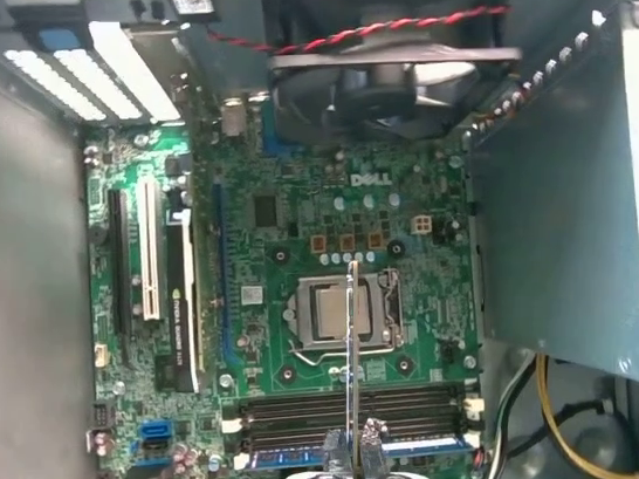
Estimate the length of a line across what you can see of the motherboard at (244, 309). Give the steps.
True size ≈ 24.2 cm
Edges: (93, 320), (471, 293)
Size in pixels = √((471 − 93)² + (320 − 293)²) = 379 px
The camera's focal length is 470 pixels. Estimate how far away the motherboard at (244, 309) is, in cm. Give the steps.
Depth = focal length × true size / size in pixels = 470 × 24.2 / 379 = 30.0 cm
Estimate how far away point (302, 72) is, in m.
0.16
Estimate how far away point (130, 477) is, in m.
0.27
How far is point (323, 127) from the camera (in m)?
0.24
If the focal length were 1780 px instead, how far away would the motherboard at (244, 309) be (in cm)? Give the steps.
Depth = focal length × true size / size in pixels = 1780 × 24.2 / 379 = 113.7 cm
